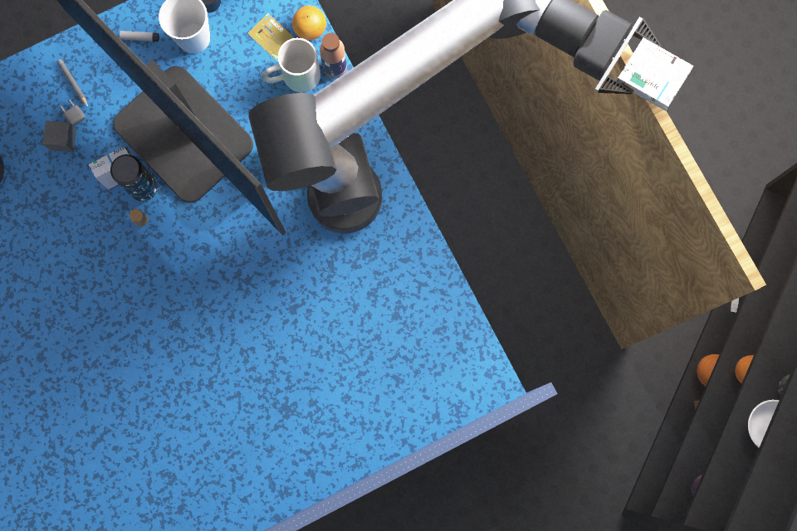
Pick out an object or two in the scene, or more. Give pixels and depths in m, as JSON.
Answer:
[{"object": "pen", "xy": [72, 81], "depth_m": 1.998}, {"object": "cup", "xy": [186, 24], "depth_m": 2.019}]

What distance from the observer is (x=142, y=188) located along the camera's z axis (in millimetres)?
1896

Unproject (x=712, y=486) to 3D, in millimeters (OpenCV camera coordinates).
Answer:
(603, 424, 2104)

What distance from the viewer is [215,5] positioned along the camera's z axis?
2.013m

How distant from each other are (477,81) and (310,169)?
134.9cm

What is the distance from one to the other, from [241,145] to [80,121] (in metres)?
0.297

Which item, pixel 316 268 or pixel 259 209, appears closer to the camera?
pixel 259 209

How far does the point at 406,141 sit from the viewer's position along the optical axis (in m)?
2.792

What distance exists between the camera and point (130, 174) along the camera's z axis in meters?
1.843

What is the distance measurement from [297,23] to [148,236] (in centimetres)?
46.6

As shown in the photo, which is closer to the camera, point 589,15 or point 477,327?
point 589,15

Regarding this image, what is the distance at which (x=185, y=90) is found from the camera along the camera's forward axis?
1996 mm

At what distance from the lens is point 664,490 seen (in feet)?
7.768

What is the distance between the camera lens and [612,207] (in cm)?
219.9

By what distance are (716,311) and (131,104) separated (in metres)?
1.509

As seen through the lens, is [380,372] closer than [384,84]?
No

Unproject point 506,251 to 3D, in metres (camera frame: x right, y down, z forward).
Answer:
(0.271, -0.034, 2.745)

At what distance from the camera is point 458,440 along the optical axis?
5.435ft
